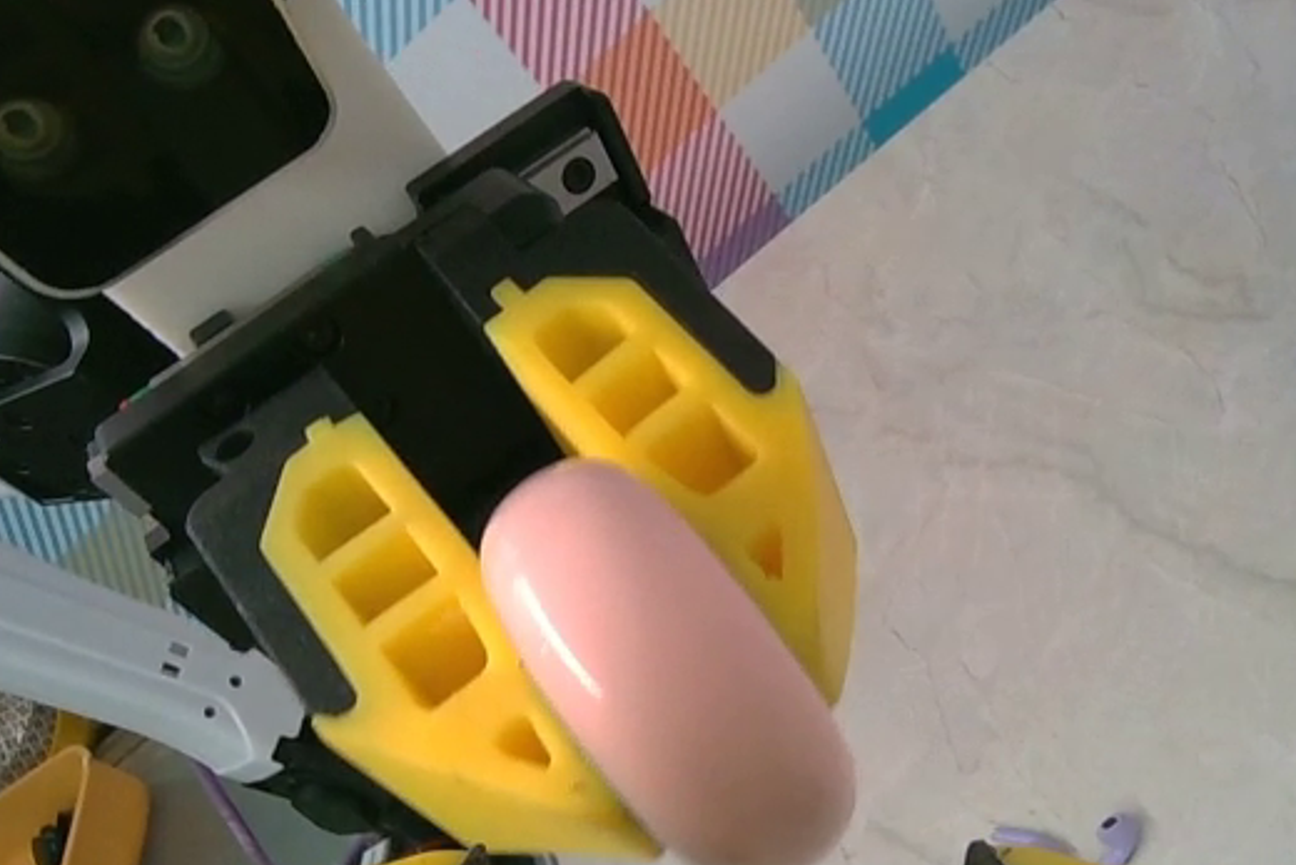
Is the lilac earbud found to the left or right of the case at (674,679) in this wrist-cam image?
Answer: right
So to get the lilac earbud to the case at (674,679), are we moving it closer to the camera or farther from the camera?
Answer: closer
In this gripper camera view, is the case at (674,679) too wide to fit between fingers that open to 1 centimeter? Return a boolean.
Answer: true
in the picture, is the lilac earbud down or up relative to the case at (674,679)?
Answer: down
